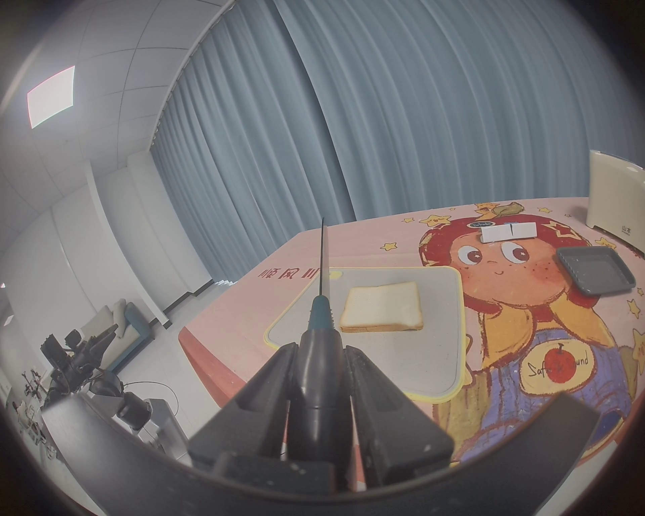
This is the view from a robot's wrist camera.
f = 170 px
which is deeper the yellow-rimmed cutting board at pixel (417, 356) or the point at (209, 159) the point at (209, 159)
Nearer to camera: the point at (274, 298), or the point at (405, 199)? the point at (274, 298)
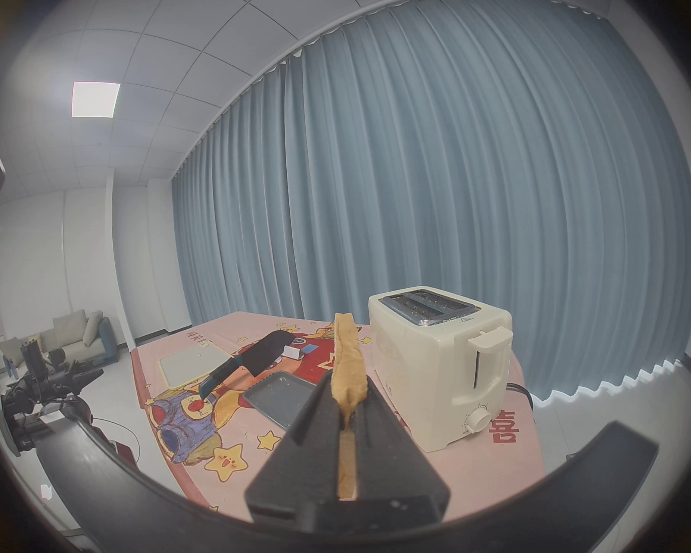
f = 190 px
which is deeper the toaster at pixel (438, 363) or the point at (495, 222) the point at (495, 222)
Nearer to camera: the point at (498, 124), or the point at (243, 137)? the point at (498, 124)
